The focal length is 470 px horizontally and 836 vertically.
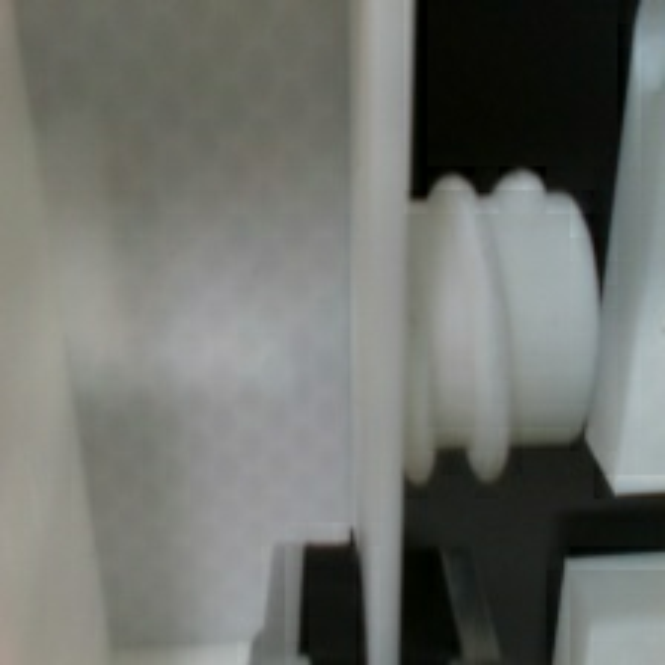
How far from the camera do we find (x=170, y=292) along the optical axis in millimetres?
95

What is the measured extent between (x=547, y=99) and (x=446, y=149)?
0.02 metres

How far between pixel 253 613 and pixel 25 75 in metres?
0.08

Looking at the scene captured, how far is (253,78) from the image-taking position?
87mm

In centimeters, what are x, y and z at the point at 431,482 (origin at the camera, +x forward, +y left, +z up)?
(10.9, -2.2, -2.0)

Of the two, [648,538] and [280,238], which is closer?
[280,238]

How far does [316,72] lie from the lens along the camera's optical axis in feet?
0.29

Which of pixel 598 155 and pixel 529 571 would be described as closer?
pixel 598 155

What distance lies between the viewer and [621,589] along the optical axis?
110mm

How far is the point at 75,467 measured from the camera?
0.10m

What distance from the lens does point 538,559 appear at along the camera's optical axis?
11.5 cm

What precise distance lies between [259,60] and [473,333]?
0.05 metres

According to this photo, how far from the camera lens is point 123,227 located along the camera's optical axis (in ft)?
0.30

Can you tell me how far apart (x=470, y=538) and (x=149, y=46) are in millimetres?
92

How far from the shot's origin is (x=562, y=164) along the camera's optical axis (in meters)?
0.09

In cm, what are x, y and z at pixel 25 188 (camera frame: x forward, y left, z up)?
(7.4, 4.9, 1.2)

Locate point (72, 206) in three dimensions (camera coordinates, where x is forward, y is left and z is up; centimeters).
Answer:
(9.1, 5.1, 1.3)

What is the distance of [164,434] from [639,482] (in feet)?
0.33

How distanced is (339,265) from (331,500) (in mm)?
32

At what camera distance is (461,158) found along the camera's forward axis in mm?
92

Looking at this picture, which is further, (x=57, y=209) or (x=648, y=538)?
(x=648, y=538)
